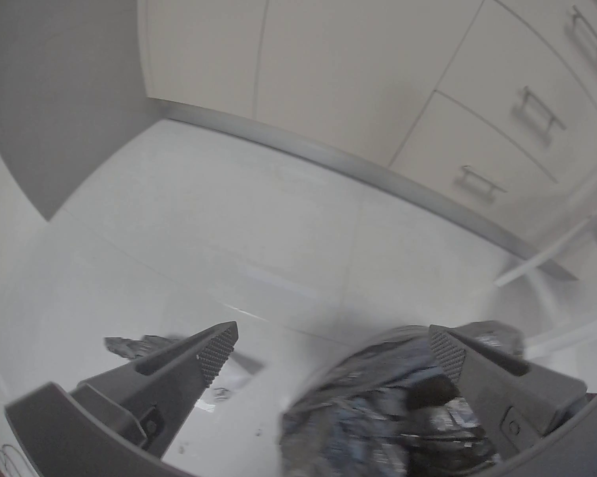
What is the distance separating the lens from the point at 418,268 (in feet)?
1.513

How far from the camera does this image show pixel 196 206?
0.454 m

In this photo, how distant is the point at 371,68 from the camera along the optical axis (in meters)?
0.302

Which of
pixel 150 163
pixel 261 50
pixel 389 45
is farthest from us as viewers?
pixel 150 163

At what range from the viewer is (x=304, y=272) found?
16.27 inches

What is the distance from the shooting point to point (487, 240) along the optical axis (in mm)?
572

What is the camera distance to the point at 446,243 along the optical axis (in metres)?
0.524

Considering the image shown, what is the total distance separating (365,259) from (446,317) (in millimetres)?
255

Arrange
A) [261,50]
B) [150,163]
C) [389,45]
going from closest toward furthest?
[389,45] < [261,50] < [150,163]

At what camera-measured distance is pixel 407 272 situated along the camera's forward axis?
449mm

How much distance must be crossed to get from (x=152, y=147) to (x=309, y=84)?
0.507 m

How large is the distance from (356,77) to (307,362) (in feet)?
1.799

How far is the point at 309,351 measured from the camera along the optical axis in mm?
336

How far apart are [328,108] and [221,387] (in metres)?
0.543

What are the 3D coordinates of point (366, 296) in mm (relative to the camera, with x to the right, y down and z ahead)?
(141, 124, 405)

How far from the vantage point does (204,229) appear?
0.428 metres

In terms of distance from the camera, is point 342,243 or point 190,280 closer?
point 190,280

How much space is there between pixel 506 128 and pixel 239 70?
24.42 inches

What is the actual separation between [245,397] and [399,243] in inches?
18.85

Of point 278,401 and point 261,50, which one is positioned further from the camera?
point 261,50

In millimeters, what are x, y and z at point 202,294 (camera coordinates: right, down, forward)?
(-178, 102, 359)

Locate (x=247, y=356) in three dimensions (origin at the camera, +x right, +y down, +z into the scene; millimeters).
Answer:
(-90, 198, 318)

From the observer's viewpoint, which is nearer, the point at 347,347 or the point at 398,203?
the point at 347,347
